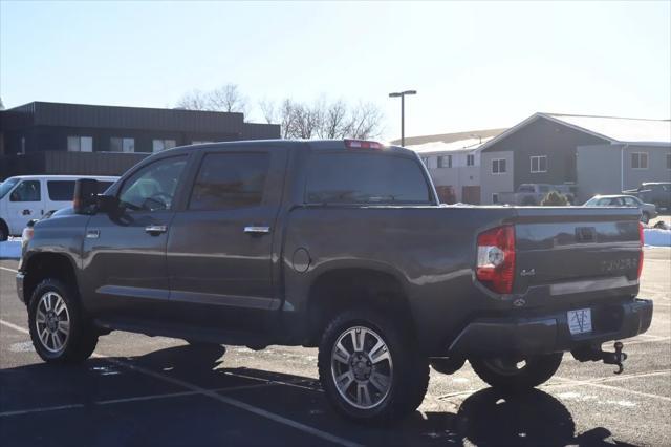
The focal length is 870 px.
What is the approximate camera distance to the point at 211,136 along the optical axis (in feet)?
160

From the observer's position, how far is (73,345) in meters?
7.92

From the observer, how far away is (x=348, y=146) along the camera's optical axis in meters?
6.92

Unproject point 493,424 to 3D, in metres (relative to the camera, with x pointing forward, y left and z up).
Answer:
(5.92, -1.08, -1.37)

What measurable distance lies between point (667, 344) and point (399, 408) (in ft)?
15.1

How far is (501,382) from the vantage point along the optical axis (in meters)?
6.99

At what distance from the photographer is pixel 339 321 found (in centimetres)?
593

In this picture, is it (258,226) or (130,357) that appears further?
(130,357)

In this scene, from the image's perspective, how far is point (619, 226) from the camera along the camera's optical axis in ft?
20.2

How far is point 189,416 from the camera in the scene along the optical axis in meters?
6.12

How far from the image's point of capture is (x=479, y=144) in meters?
69.8

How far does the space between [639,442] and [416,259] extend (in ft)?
5.90

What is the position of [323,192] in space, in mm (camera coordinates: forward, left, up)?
(6668, 93, 238)

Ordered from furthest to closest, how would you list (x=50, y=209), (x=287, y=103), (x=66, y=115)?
(x=287, y=103) → (x=66, y=115) → (x=50, y=209)

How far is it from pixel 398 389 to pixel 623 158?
51.4 meters

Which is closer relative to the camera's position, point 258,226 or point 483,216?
point 483,216

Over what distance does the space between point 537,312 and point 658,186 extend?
44664 millimetres

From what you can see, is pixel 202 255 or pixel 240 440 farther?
pixel 202 255

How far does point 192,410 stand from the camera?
20.6ft

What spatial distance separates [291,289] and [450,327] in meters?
1.29

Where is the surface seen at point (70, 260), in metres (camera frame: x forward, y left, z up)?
(7.91, 2.41, -0.34)

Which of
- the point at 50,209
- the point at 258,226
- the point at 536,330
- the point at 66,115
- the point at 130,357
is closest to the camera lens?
the point at 536,330

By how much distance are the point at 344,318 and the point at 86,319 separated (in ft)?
10.1
